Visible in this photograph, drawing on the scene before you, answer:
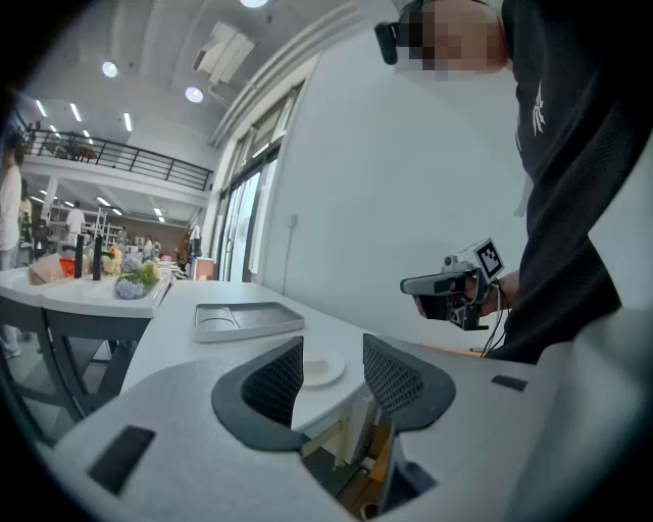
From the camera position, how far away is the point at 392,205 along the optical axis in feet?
2.126

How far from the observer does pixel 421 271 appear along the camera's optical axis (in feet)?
1.785

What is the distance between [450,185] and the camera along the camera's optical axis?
49.2cm

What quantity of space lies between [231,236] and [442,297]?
3.629 meters

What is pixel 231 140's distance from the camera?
385.3 centimetres

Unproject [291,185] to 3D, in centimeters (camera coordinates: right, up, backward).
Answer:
(-31.5, 61.0, -115.1)

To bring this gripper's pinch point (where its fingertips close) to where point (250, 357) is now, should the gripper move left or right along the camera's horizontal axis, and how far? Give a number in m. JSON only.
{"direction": "left", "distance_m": 0.048}

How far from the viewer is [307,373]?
247mm

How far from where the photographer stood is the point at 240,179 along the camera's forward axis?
3017 millimetres

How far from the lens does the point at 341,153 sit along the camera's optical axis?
86.3 centimetres

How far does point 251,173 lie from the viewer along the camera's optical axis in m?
2.695

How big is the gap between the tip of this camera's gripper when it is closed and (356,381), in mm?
232

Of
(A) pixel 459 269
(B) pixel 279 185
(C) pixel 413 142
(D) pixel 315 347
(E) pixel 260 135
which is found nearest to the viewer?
(A) pixel 459 269

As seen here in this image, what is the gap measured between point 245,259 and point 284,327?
7.376 feet

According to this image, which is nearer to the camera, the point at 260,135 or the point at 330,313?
the point at 330,313

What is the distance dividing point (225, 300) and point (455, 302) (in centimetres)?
82.6

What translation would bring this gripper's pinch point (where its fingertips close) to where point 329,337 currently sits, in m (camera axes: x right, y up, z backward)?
(-0.012, -0.178, -0.320)

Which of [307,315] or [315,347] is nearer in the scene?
[315,347]

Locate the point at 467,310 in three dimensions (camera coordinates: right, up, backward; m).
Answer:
(0.232, -0.085, -0.202)

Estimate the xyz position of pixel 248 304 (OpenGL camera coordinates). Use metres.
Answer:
(-0.323, -0.174, -0.554)

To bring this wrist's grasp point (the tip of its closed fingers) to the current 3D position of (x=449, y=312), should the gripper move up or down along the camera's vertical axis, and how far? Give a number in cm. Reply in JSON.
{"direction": "down", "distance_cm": 3.9}

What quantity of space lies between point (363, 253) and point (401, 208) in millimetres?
266

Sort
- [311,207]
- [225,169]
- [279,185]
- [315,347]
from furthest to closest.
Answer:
1. [225,169]
2. [279,185]
3. [311,207]
4. [315,347]

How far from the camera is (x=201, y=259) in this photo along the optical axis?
3.134 metres

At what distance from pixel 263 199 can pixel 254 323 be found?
227.3 centimetres

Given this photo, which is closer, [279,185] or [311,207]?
[311,207]

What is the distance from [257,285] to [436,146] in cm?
140.2
